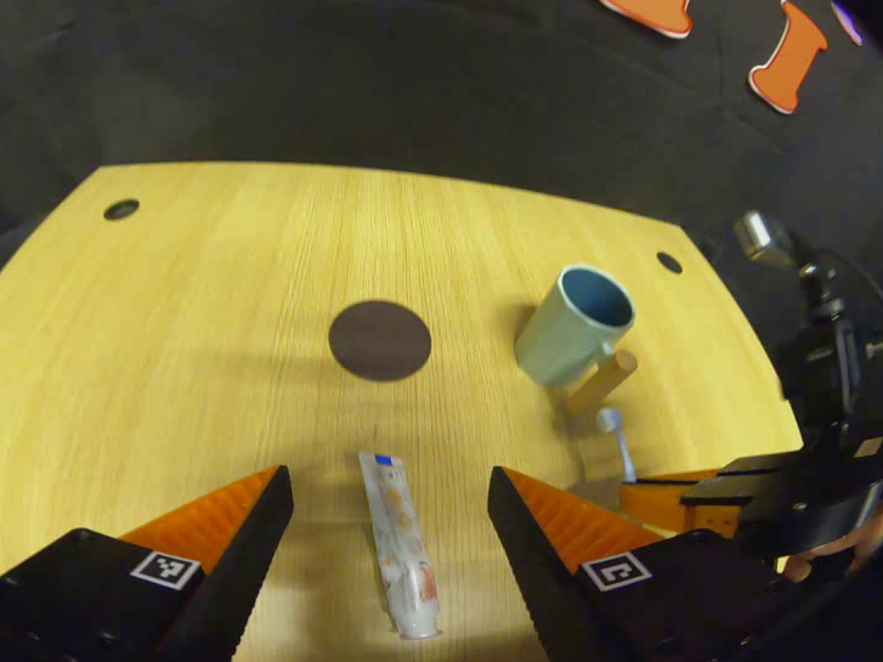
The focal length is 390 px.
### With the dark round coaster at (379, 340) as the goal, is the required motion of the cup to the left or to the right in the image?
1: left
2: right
1

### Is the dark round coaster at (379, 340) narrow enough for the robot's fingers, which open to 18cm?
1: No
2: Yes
2

